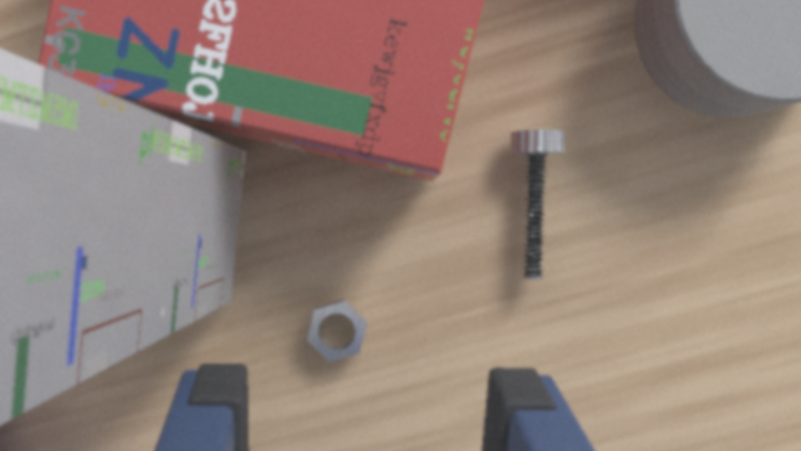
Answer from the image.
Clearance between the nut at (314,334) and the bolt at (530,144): 3.8 cm
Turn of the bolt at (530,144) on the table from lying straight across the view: 89°
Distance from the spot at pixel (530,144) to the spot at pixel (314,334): 6.5 cm
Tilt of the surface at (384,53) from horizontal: 0°
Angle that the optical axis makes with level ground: 89°
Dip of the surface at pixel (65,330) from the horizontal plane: 90°
